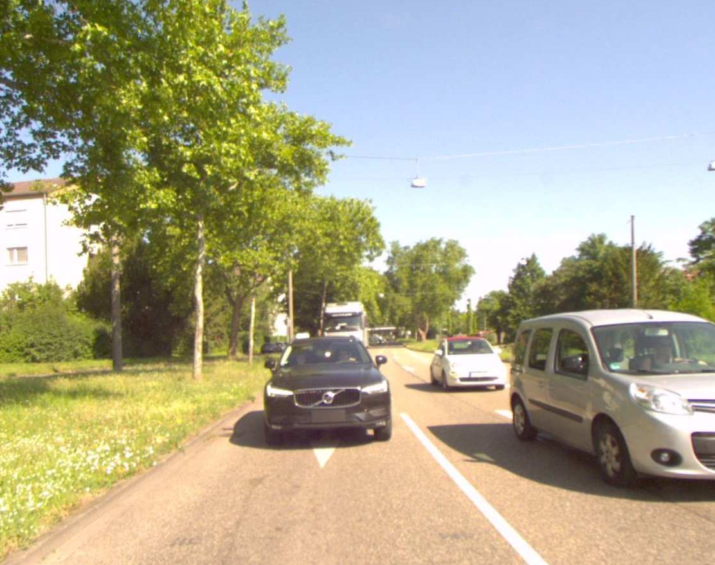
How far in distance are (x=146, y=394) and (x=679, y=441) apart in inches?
545

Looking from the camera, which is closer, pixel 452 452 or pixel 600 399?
pixel 600 399

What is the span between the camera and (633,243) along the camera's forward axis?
51483 millimetres

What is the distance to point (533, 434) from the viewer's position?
780 cm

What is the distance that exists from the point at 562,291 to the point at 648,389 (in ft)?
191

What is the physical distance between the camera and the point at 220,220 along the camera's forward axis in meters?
21.7

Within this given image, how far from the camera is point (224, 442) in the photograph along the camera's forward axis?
9.76m

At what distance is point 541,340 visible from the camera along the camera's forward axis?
303 inches

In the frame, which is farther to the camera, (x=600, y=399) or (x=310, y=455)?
(x=310, y=455)

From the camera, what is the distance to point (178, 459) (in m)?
7.67

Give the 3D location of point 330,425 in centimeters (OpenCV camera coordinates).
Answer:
(-40, 201, 798)

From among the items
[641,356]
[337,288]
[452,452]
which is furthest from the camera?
[337,288]

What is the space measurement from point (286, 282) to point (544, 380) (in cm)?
4657

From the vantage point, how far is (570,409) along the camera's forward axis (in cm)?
658

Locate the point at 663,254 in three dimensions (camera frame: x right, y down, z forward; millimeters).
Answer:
(27438, -2120, 56208)

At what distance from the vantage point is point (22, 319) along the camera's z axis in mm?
33005

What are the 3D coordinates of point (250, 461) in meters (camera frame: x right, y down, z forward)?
(-1.55, 2.56, 8.04)

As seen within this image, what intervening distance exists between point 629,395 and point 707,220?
210 ft

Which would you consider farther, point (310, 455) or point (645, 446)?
point (310, 455)

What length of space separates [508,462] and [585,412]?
5.93ft

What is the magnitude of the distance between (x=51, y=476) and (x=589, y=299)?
52.6 meters

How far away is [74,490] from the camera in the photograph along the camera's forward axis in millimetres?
5390

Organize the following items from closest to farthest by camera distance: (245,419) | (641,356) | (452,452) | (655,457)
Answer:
(655,457), (641,356), (452,452), (245,419)
